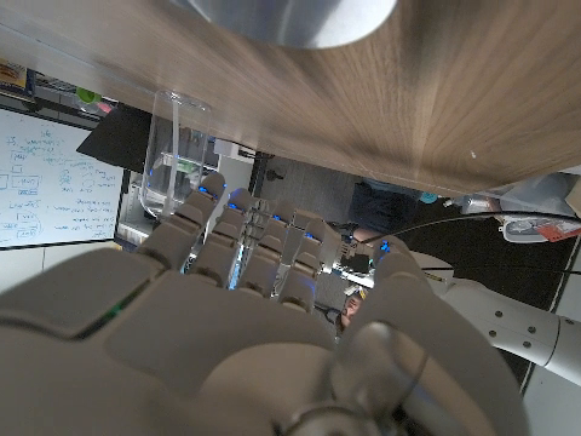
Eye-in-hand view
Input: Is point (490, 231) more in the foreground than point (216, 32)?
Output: no
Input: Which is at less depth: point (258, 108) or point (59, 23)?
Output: point (59, 23)
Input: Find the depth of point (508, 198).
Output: roughly 49 inches
